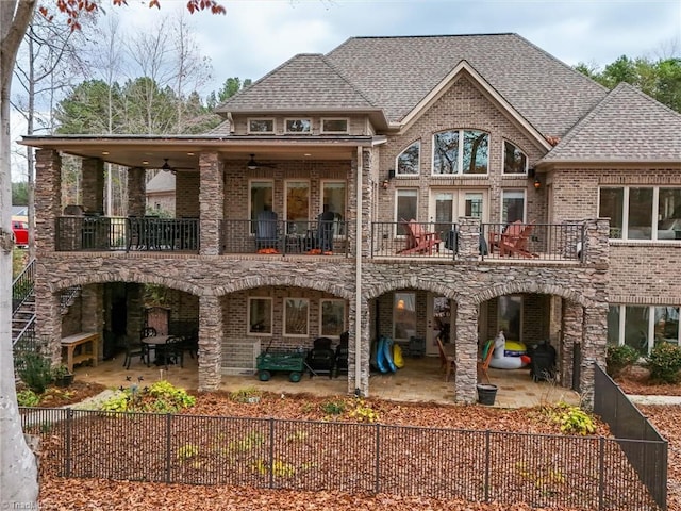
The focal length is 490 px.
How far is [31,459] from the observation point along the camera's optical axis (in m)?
6.62

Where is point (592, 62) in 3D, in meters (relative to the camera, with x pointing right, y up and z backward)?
(16.50, 12.66, -32.28)

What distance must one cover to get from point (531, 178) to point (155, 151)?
1110cm

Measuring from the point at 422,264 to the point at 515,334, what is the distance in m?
5.92

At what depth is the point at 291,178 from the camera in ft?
49.3

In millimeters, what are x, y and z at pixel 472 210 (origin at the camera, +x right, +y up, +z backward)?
(4244, 1449, -15773)

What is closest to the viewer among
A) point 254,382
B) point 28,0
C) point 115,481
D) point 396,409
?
point 28,0

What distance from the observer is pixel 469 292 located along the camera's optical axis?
11.8 metres

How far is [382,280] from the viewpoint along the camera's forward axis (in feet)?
39.7

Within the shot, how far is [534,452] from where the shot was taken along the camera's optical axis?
26.7 feet

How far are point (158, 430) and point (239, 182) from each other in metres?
8.54

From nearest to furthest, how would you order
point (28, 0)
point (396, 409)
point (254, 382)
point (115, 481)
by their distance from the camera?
point (28, 0) → point (115, 481) → point (396, 409) → point (254, 382)

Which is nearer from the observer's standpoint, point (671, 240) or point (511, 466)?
point (511, 466)

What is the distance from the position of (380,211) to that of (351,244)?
151 inches

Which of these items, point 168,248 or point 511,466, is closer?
point 511,466

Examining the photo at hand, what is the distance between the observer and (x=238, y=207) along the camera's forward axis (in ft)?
49.7

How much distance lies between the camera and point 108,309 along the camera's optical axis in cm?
1562

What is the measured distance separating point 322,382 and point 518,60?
13.8 meters

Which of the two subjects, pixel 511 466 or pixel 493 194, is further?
pixel 493 194

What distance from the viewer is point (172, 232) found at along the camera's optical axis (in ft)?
43.4

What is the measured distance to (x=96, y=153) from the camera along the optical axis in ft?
46.0

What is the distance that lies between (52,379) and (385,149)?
11.4 metres

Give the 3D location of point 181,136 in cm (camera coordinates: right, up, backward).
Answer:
(-396, 296, -1227)
